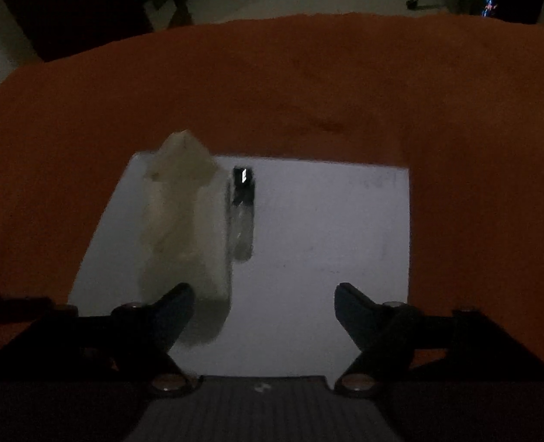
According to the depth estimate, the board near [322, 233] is 294 millimetres from the camera.
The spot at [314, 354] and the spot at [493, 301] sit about 192 millimetres from each other.
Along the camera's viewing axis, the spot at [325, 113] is 419 millimetres out.
